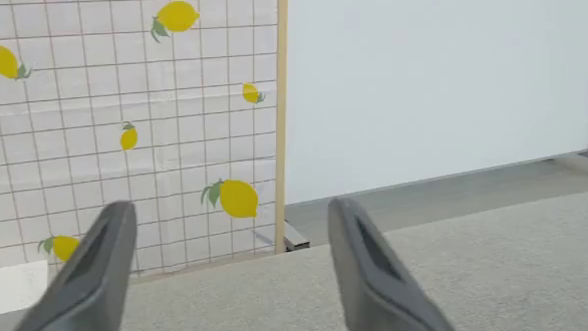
The nearer to the camera, of the surface at (x=241, y=234) and the surface at (x=56, y=167), is the surface at (x=56, y=167).
The distance of the surface at (x=56, y=167) from the surface at (x=241, y=234) is about 0.360 metres.
From where the picture was taken, the surface at (x=303, y=307) is about 0.365 metres away.
Of the surface at (x=87, y=319) and the surface at (x=411, y=174), the camera is farther from the surface at (x=411, y=174).
The distance between the lens and the surface at (x=507, y=91) is 1.361 metres.
The surface at (x=282, y=123) sits 0.890 metres from the camera.
